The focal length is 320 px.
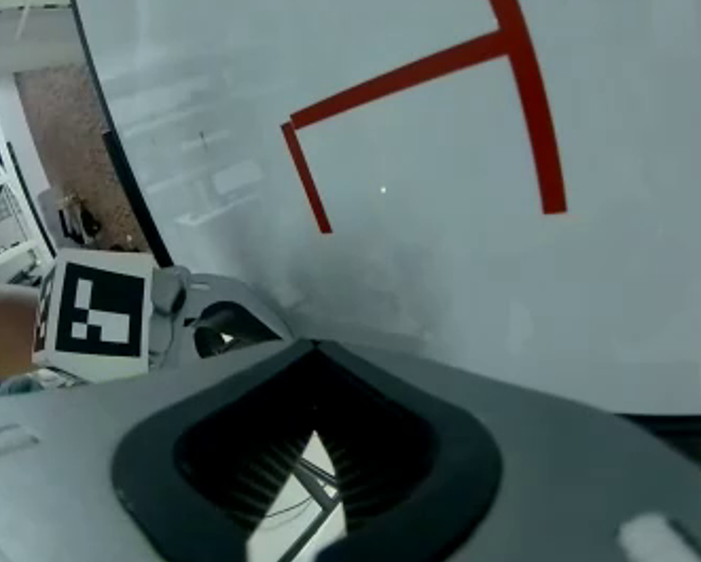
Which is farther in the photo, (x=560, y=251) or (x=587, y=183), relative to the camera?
(x=560, y=251)

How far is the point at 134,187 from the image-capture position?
1.354 ft

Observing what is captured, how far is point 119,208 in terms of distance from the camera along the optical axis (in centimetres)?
362.9

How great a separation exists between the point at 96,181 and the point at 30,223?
2.97 m

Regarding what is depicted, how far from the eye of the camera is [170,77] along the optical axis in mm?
222

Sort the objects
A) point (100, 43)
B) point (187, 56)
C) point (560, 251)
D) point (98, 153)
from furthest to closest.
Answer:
1. point (98, 153)
2. point (100, 43)
3. point (187, 56)
4. point (560, 251)

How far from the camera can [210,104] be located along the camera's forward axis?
8.39 inches

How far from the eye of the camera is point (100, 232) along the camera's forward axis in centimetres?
408.9

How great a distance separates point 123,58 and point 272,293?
0.32 meters

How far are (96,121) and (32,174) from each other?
1.94 meters

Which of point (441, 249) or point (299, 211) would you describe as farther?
point (299, 211)

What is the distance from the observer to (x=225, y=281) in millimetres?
260

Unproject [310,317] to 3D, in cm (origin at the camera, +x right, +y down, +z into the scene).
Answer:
(-3.6, 3.4, 30.1)

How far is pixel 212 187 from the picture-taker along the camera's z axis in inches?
10.95

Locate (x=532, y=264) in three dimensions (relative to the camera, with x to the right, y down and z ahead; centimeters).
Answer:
(9.0, -0.5, 15.2)

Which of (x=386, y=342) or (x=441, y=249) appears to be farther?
(x=386, y=342)

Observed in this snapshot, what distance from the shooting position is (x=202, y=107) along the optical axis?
221 millimetres

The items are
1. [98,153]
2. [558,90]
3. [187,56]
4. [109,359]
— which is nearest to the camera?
[558,90]

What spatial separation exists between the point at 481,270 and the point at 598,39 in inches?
4.78

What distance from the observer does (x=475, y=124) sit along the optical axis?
12.5cm

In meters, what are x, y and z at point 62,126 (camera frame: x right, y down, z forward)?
(-4.266, -1.973, 3.245)

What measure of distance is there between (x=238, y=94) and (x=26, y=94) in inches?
251.42

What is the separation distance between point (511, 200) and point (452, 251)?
45 millimetres
